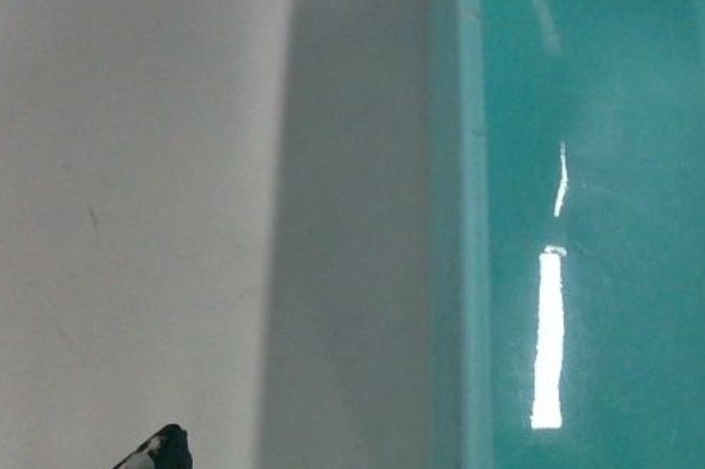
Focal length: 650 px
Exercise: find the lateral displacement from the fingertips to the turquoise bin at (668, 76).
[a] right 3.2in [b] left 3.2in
[a] right 3.2in
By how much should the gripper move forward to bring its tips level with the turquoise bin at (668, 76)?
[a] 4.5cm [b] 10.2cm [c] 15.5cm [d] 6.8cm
[c] 15.5cm
